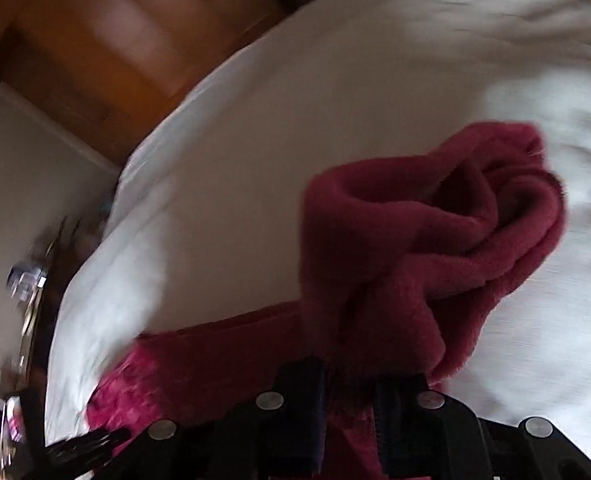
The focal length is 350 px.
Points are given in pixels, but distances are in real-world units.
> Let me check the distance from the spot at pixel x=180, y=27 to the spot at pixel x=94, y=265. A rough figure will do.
2.30 m
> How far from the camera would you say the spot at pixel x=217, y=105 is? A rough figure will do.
1.26 m
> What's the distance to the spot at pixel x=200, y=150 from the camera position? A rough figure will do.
0.69 m
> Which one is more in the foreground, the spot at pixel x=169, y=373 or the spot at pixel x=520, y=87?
The spot at pixel x=520, y=87
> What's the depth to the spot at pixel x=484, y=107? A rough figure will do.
0.25 m
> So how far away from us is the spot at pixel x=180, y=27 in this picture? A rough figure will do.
2.31 m
